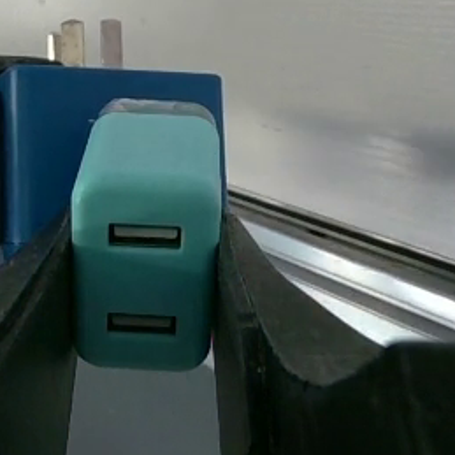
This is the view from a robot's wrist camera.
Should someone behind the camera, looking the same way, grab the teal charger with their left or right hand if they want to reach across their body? right
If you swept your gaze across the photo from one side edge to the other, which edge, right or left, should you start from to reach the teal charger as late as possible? right
